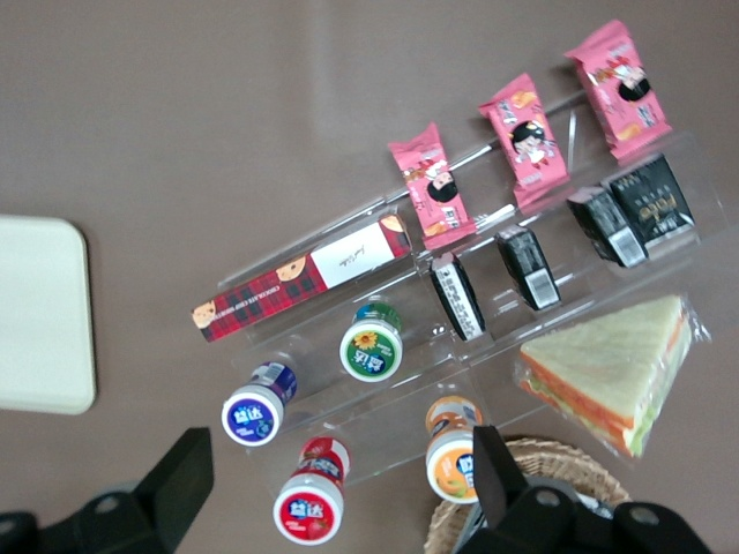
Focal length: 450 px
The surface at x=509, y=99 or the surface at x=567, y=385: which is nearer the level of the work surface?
surface at x=509, y=99
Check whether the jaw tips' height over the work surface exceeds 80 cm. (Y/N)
N.
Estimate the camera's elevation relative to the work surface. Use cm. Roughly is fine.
54
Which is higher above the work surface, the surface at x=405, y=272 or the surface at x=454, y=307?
surface at x=454, y=307
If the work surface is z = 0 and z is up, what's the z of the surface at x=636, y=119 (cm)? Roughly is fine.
7
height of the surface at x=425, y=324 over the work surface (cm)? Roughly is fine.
5
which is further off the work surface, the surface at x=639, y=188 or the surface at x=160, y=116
surface at x=639, y=188
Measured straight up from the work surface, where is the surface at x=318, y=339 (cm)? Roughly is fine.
5
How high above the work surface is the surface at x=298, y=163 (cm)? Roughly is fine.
0
